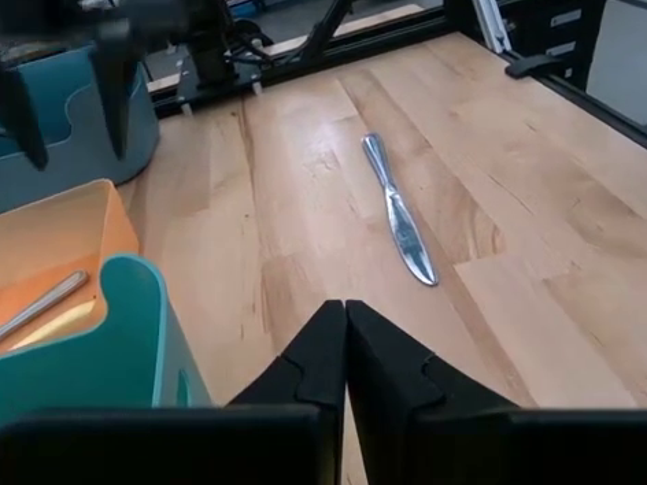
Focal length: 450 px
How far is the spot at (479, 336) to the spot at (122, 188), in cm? 43.5 cm.
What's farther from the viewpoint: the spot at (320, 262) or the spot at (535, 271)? The spot at (320, 262).
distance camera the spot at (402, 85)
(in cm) 57.8 cm.
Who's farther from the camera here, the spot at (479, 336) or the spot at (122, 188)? The spot at (122, 188).
